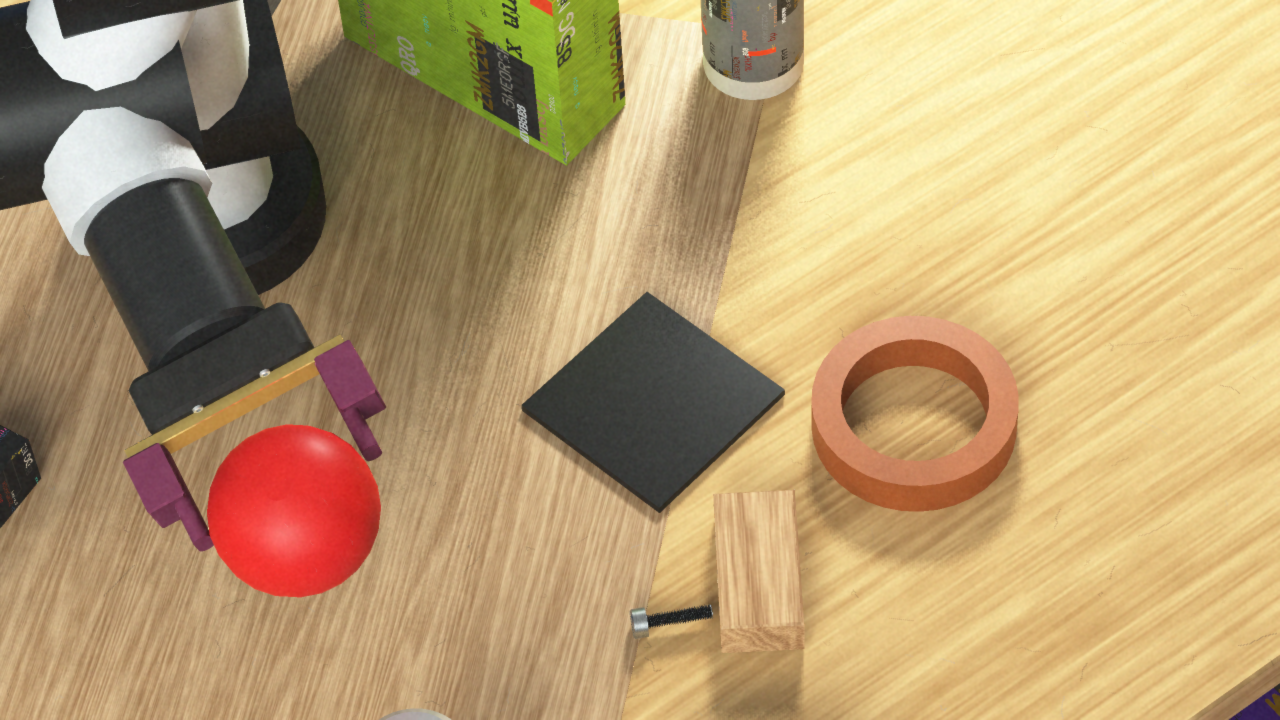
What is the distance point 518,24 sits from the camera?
74.31 inches

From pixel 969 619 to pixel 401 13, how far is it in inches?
18.46

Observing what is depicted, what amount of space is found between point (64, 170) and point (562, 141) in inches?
15.06

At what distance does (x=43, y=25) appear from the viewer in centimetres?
162.7

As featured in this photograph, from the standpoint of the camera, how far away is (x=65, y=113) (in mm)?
1633

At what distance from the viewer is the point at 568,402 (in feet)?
6.115

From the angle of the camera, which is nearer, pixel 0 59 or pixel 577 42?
pixel 0 59

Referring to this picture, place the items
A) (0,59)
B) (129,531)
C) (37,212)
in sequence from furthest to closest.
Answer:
1. (37,212)
2. (129,531)
3. (0,59)

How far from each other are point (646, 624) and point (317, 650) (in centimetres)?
16.6

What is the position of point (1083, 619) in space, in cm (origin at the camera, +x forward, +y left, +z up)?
(178.2, -22.1, -12.9)

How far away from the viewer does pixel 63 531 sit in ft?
6.026

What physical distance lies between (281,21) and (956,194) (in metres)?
0.400

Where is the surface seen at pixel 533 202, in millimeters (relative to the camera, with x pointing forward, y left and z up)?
(1948, 58, 86)

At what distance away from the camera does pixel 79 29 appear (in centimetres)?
159.9

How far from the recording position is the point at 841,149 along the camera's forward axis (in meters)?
1.961

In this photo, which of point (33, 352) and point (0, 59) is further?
point (33, 352)

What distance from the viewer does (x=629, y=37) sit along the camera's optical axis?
201.3 cm

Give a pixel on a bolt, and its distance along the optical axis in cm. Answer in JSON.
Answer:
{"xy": [665, 618], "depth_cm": 178.0}
